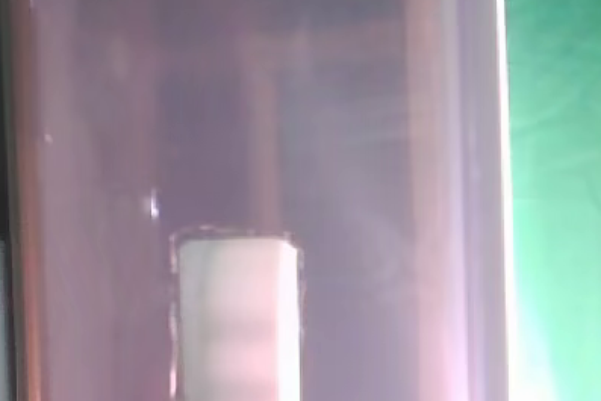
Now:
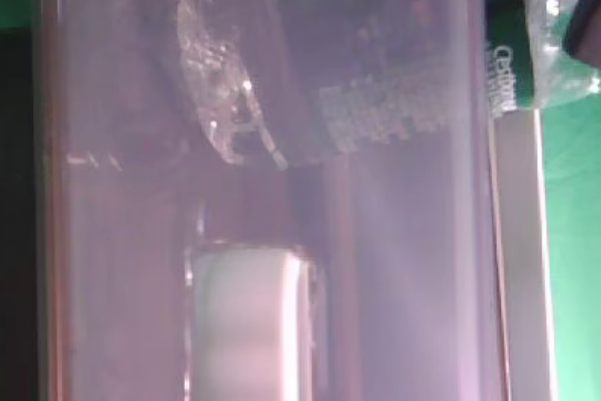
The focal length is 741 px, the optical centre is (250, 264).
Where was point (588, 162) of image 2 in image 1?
[551, 109]
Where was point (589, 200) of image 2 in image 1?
[552, 154]
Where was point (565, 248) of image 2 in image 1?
[522, 212]
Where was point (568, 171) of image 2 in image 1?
[528, 120]
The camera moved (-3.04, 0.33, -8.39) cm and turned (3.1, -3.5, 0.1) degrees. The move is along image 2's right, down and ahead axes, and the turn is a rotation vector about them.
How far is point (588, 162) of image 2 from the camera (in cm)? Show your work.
In image 1: (551, 109)
Lens distortion: small
With the camera's turn undone = (551, 109) rotated by (-3.1, 3.5, -0.1) degrees = (602, 146)
Parallax in y = 146 − 162 = -16 px
Pixels from centre = 146 − 264 = -118 px
Depth = (focal length × move down − pixels from centre × move ahead) / parallax = (741 × 0.33 − (-118) × (-8.39)) / (-16) = (244.53 − 990.02) / (-16) = -745.49 / (-16) = 46.6 cm
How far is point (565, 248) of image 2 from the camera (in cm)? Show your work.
In image 1: (522, 212)
Lens distortion: small
With the camera's turn undone = (522, 212) rotated by (-3.1, 3.5, -0.1) degrees = (574, 251)
Parallax in x = 574 − 565 = 9 px, too small to triangulate
Depth by eye ≈ 47.2 cm
